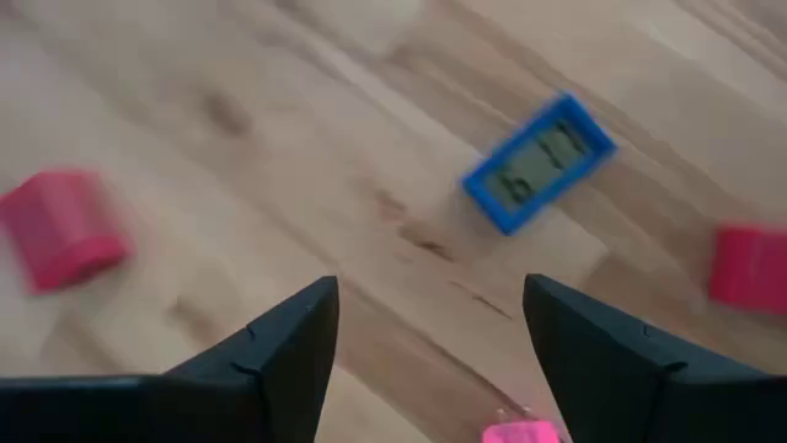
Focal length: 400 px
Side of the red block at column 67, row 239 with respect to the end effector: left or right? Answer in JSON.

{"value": "left"}

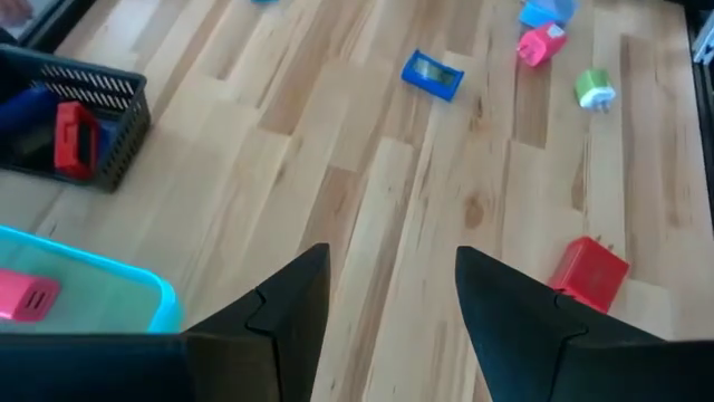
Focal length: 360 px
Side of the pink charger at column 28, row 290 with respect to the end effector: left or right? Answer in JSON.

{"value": "left"}

